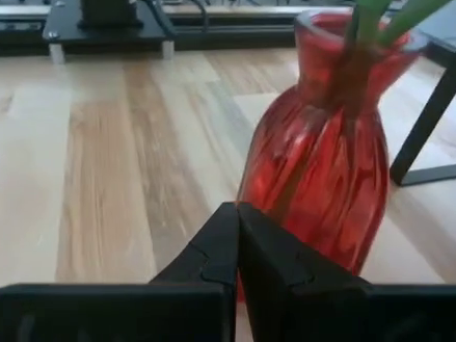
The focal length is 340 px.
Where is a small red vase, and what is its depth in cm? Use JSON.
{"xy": [317, 171], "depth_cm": 10.7}
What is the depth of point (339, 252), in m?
0.115
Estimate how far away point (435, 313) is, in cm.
3.6
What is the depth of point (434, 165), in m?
0.232
